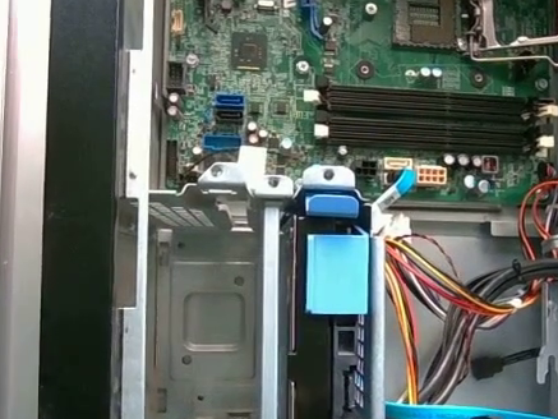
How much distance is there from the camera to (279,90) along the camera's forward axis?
1.037 feet

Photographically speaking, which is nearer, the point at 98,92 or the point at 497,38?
the point at 98,92

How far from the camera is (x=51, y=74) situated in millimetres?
149

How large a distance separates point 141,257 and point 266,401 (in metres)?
0.061

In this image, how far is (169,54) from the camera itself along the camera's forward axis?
0.315 meters

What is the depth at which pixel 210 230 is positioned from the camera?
1.028ft

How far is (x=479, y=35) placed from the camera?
32.2 cm

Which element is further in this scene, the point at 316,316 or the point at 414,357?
the point at 414,357

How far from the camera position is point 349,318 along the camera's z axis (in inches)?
6.57

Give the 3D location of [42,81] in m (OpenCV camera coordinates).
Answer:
(-0.144, -0.078, 0.329)

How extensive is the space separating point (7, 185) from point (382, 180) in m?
0.228

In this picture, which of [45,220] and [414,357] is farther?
[414,357]

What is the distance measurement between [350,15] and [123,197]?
228mm

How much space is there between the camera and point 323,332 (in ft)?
0.543

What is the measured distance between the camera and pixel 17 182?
32.1 cm

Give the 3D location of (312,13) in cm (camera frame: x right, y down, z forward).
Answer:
(2.1, -11.8, 31.3)
